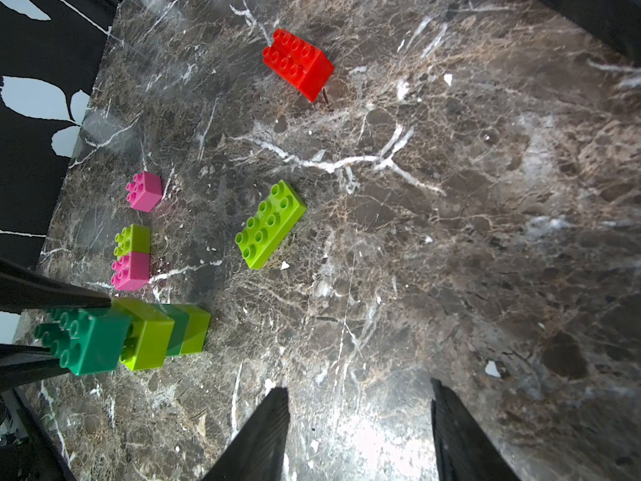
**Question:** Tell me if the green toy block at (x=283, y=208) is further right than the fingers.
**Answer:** no

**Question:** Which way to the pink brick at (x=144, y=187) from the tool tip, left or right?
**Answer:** left

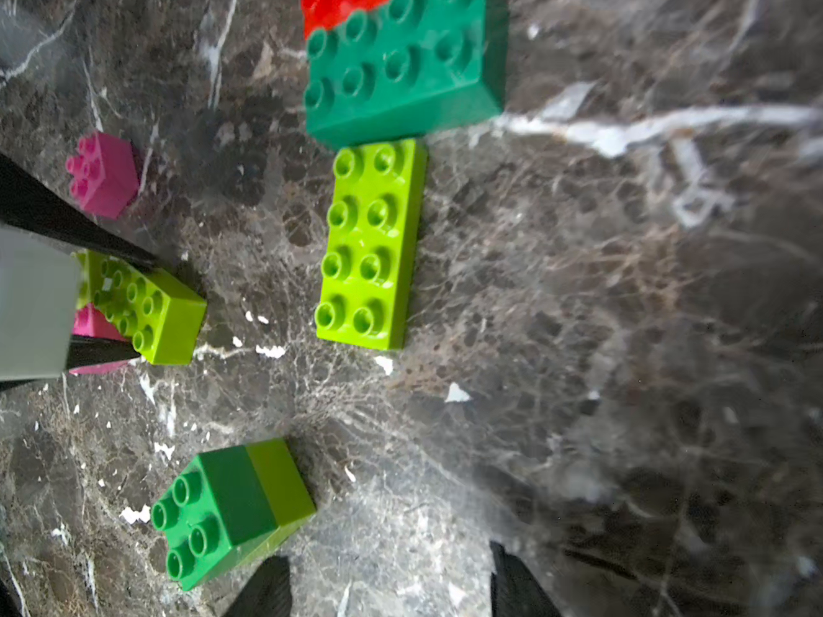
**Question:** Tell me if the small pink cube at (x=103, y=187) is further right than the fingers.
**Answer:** no

